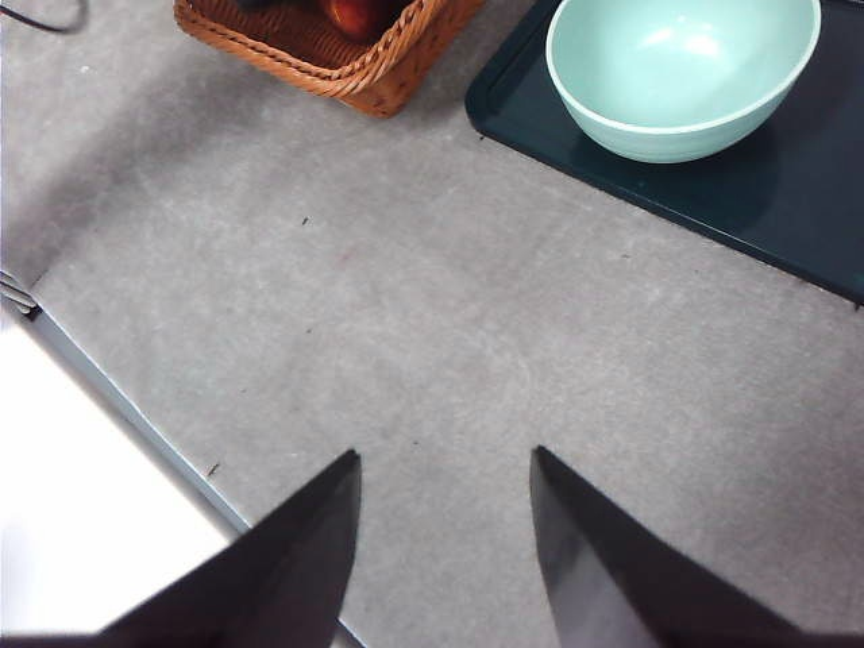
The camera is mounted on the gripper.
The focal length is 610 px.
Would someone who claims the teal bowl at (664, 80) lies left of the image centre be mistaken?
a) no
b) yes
b
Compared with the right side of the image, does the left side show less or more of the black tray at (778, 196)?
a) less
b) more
a
